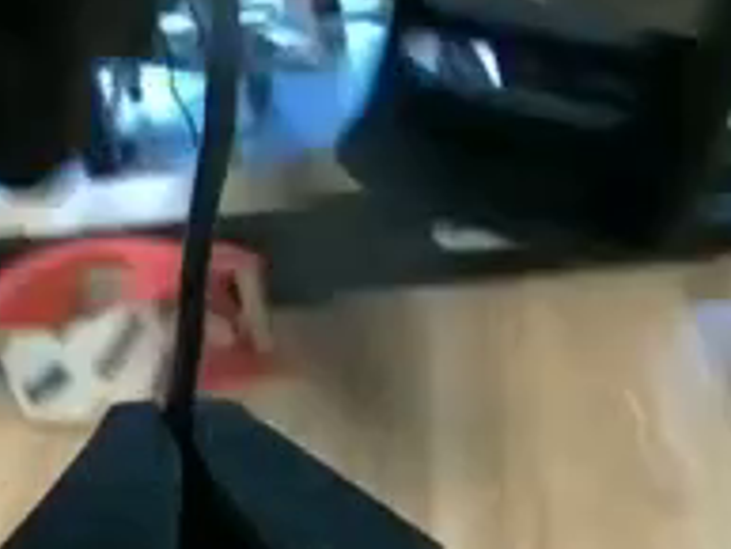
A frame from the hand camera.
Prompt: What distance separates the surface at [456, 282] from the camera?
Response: 633 mm

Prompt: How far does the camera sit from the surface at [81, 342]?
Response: 551 mm

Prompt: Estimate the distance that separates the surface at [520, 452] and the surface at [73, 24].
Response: 422 mm

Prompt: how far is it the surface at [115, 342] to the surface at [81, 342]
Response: 16 mm

